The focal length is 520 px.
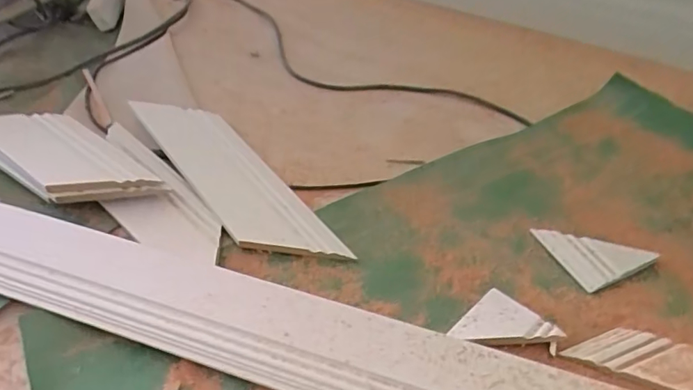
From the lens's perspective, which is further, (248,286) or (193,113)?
(193,113)

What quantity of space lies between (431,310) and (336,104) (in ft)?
1.24

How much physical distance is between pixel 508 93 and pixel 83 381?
0.73 m

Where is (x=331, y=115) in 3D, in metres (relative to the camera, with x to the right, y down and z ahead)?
(-0.023, -0.120, 0.779)

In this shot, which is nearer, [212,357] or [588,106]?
[212,357]

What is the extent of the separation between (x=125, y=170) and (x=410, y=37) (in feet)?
1.68

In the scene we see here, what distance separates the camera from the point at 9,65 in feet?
2.81

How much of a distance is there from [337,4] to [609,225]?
0.67 m

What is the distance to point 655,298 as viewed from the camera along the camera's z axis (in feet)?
1.79

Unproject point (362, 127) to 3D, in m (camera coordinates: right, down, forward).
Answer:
(0.023, -0.099, 0.750)

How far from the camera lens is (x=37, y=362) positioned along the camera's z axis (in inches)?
20.35

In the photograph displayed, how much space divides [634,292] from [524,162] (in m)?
0.21

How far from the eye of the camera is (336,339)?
50.2cm

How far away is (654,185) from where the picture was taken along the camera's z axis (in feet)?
2.10

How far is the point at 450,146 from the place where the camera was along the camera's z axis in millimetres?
722

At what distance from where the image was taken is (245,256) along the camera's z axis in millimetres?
611

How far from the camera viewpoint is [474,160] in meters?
0.69

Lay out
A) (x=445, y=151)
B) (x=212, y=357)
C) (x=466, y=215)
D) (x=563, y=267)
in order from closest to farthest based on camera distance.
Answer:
1. (x=212, y=357)
2. (x=563, y=267)
3. (x=466, y=215)
4. (x=445, y=151)

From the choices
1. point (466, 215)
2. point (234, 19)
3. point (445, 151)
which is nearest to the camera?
point (466, 215)

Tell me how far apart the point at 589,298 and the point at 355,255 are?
255mm

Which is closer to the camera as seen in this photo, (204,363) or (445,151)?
(204,363)

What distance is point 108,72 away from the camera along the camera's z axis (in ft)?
2.78

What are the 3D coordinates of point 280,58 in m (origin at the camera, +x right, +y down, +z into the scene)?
(-0.113, -0.232, 0.875)
